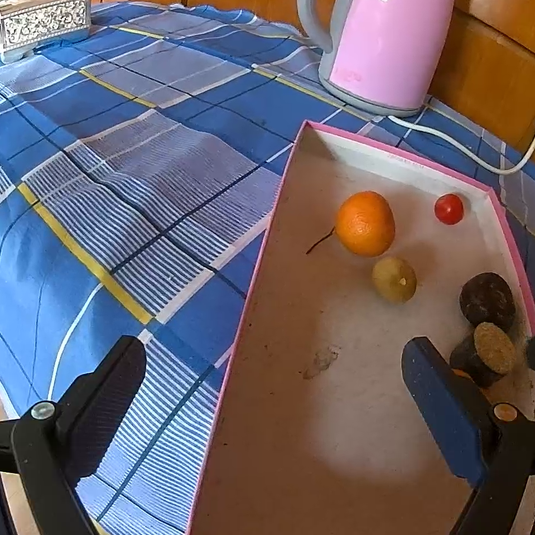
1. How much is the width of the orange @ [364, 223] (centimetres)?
Roughly 3.7 centimetres.
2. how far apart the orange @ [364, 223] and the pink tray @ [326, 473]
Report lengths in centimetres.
About 13.7 centimetres, straight-line.
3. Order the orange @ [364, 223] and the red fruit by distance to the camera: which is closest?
It looks like the orange is nearer.
